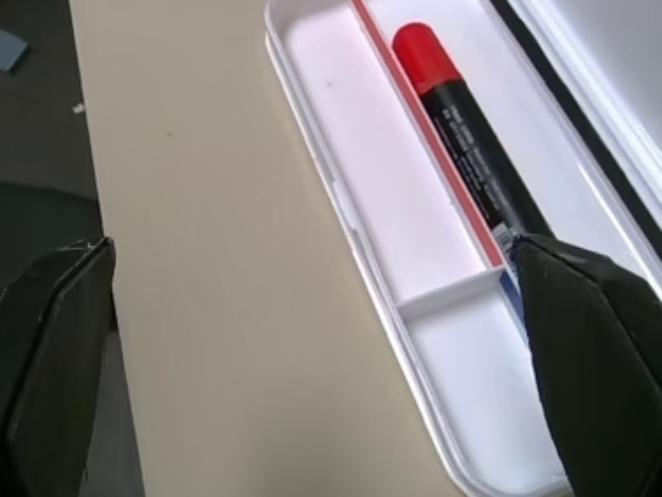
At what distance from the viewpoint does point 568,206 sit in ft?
0.751

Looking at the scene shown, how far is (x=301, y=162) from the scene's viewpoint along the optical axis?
0.246 metres

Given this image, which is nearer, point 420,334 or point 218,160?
point 420,334

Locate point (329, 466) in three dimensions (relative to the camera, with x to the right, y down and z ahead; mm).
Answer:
(-1, 63, 204)

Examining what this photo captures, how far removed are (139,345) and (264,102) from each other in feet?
0.328

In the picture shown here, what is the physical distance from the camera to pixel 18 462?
0.245 feet

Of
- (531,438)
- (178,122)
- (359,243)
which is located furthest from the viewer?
(178,122)

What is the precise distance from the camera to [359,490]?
0.659 ft

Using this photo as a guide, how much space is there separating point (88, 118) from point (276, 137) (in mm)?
74

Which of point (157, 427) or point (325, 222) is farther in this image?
point (325, 222)

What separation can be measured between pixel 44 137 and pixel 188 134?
1008mm

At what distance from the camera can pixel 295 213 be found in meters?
0.237

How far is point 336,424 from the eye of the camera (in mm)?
209

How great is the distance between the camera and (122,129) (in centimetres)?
25.4

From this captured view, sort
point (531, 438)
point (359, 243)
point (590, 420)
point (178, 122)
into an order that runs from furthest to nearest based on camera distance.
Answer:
point (178, 122)
point (359, 243)
point (531, 438)
point (590, 420)

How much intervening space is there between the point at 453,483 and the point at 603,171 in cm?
11.0

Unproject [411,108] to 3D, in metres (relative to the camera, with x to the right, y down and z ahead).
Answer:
(0.027, -0.049, 0.243)

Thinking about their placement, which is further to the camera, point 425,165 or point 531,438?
point 425,165

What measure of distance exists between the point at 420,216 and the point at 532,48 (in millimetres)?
77

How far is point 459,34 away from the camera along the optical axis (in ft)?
0.846

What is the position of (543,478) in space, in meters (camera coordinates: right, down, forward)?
(0.057, 0.062, 0.196)

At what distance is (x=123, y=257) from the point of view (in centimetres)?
23.3

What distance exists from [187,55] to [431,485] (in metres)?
0.179
